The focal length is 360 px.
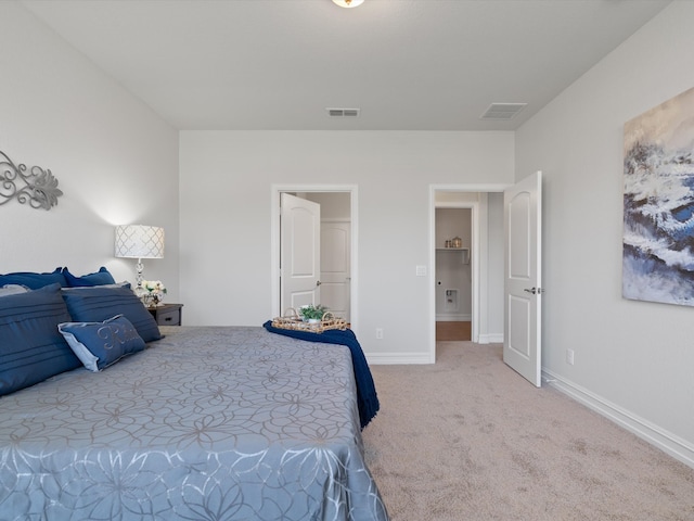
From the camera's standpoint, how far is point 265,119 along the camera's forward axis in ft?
12.6

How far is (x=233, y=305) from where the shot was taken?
4164mm

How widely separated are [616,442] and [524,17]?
2.73 meters

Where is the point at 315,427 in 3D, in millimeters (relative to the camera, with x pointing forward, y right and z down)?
(1036, -92, 477)

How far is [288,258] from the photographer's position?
4.30 m

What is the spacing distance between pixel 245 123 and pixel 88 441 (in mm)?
3595

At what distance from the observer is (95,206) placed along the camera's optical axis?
2.75m

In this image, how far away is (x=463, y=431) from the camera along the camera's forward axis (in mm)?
2439

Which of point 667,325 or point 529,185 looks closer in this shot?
point 667,325

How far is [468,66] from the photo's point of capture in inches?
111

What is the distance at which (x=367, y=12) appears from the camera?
86.9 inches

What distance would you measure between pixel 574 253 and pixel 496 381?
1387 millimetres

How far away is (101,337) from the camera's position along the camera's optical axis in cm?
163

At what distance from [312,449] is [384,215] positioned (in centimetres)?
344

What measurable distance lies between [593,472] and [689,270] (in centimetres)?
123

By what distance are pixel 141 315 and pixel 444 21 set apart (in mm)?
2591

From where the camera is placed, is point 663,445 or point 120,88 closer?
point 663,445

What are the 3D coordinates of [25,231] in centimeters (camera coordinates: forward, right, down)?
(217, -193, -17)

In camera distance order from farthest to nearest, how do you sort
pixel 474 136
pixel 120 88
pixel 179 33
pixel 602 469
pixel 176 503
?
pixel 474 136, pixel 120 88, pixel 179 33, pixel 602 469, pixel 176 503

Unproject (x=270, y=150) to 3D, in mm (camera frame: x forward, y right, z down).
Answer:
(4176, -882, -1270)

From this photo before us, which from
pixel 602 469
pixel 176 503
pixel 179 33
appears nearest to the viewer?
pixel 176 503

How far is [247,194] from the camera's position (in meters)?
4.17
